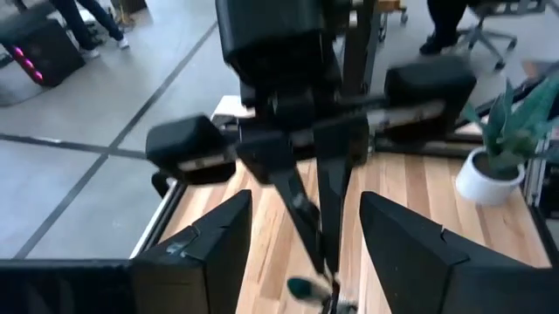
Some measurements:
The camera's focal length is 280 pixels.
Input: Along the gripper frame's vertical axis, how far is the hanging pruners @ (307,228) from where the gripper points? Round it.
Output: down by 3cm
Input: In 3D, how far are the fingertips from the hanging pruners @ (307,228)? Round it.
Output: 4cm
